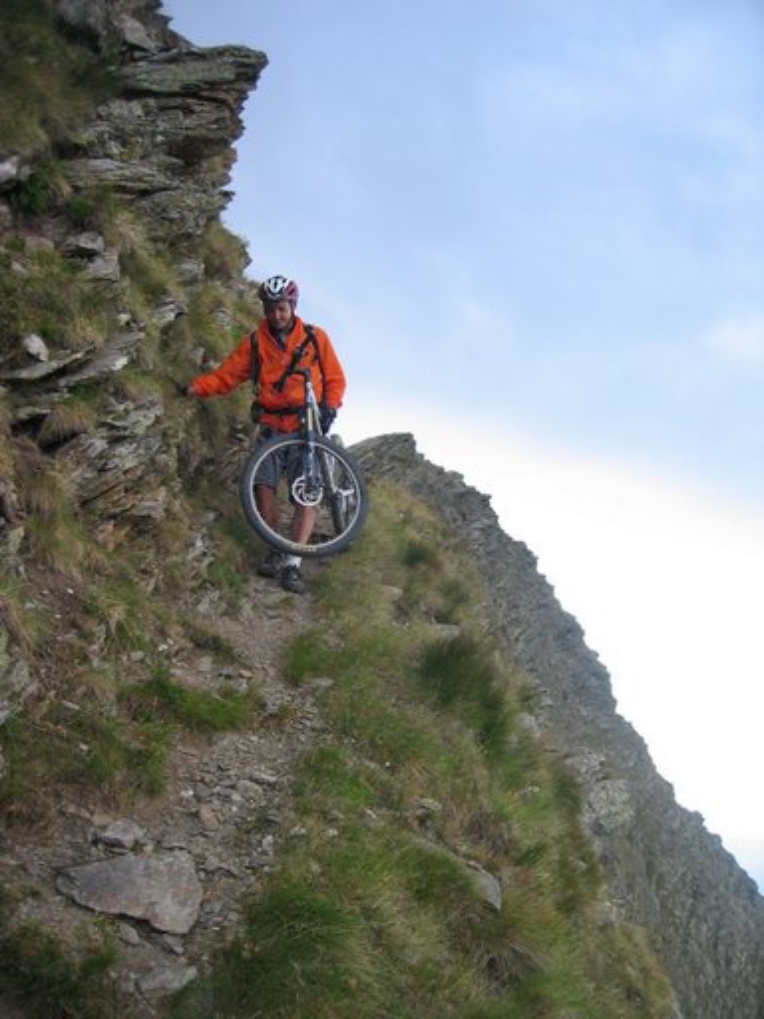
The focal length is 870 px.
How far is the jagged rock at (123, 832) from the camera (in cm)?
546.5
